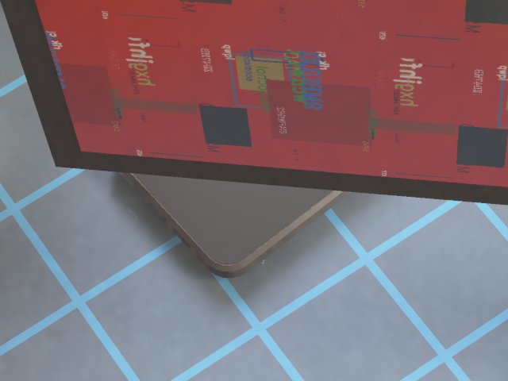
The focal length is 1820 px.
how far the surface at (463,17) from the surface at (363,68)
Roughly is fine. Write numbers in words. Thirty-four millimetres
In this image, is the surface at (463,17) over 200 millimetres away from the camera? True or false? True
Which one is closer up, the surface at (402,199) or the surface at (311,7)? The surface at (311,7)
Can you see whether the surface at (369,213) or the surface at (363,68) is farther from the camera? The surface at (369,213)
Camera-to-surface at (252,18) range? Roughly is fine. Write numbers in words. Four hundred twenty-three millimetres
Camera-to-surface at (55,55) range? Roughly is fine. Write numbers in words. Four hundred forty-nine millimetres
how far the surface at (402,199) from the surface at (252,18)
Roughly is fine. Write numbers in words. Two hundred twenty-four millimetres
